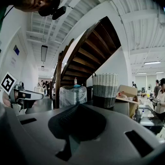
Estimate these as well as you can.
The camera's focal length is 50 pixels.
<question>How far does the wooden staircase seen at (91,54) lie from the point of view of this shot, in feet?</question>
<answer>roughly 4.7ft</answer>
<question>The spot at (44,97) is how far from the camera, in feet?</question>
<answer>roughly 10.6ft</answer>
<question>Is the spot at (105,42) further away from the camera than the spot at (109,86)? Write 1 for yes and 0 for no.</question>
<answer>1</answer>
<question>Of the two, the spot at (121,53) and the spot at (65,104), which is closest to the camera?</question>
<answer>the spot at (65,104)</answer>
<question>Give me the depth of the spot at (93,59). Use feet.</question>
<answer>roughly 5.0ft</answer>
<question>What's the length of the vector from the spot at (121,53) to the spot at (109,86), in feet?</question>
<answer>roughly 5.8ft</answer>
